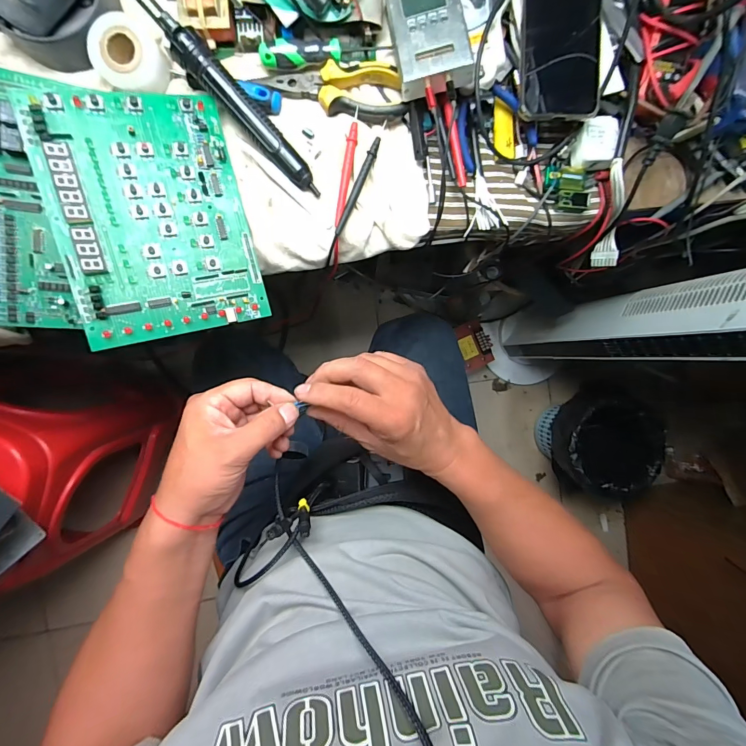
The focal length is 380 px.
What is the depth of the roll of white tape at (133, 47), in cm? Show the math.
Endpoints: (96, 19), (165, 92)
True size ~ 9.5 cm
Size in the image = sqrt((165 - 96)**2 + (92 - 19)**2) = 100 px
Depth = focal length * true size / size in the image = 380 * 9.5 / 100 = 36.1 cm
